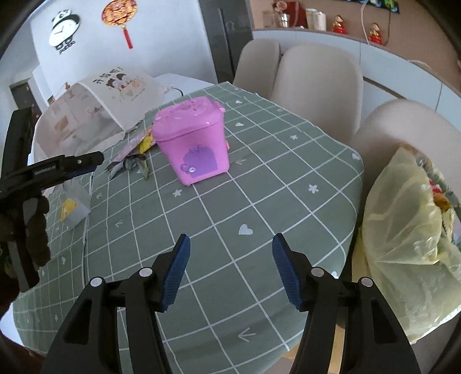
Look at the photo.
Can the hand, opened 18 cm, get around the pink bin? Return a boolean.
True
i need the depth for the table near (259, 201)
Report lengths in cm.
From the lens, the table is about 20.6 cm away.
What distance separates the pink bin from the camera, in cm?
The z-distance from the camera to the pink bin is 18.5 cm.
